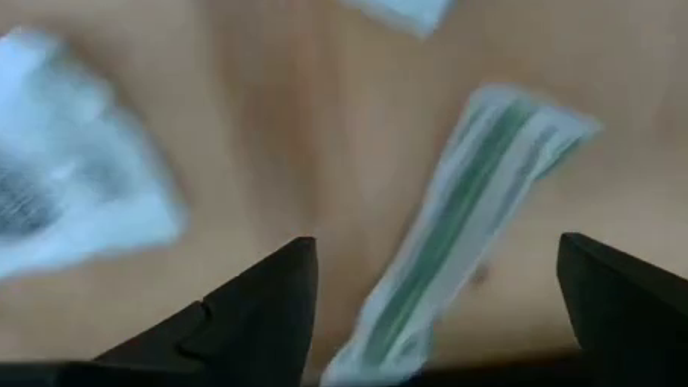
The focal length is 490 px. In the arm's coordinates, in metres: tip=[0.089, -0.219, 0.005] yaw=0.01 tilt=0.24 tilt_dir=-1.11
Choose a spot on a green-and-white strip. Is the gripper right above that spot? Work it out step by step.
Green-and-white strip: pixel (517, 132)
Going straight down, the gripper lands at: (427, 225)
Offset right in the picture ~ 0.018 m
Offset up in the picture ~ 0.024 m
Picture right, in the arm's axes = (cos(yaw), sin(yaw)) = (cos(0.01), sin(0.01)) = (1.000, 0.010)
Picture up, in the arm's axes = (-sin(yaw), cos(yaw)) = (-0.010, 1.000)
Move = offset right * picture right + offset up * picture up = 0.018 * (1.000, 0.010) + 0.024 * (-0.010, 1.000) = (0.018, 0.024) m
Goal = tip + move = (0.089, -0.219) + (0.018, 0.024) = (0.107, -0.195) m
Length of the move = sqrt(0.018**2 + 0.024**2) = 0.030 m
Lined up (within 0.02 m)? 0.030 >= 0.02, so no
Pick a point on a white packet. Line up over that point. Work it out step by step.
White packet: pixel (37, 185)
Going straight down, the gripper lands at: (427, 225)
Offset right in the picture ~ -0.084 m
Offset up in the picture ~ 0.016 m
Picture right, in the arm's axes = (cos(yaw), sin(yaw)) = (cos(0.01), sin(0.01)) = (1.000, 0.010)
Picture up, in the arm's axes = (-sin(yaw), cos(yaw)) = (-0.010, 1.000)
Move = offset right * picture right + offset up * picture up = -0.084 * (1.000, 0.010) + 0.016 * (-0.010, 1.000) = (-0.084, 0.015) m
Goal = tip + move = (0.089, -0.219) + (-0.084, 0.015) = (0.005, -0.204) m
Length of the move = sqrt((-0.084)**2 + 0.015**2) = 0.085 m
Lined up before moving (within 0.02 m)? 0.085 >= 0.02, so no
